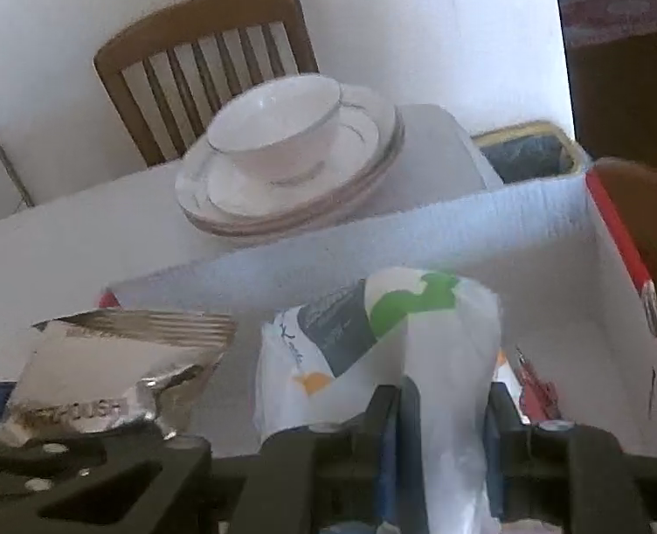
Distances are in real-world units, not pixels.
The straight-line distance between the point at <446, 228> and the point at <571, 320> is 4 in.
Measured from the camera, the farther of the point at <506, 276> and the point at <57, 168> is the point at <57, 168>.
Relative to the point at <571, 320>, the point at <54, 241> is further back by 12 in.
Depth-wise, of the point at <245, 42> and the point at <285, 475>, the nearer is the point at <285, 475>.
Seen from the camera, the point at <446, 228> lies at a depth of 13 in.
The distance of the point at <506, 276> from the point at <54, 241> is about 20 in.
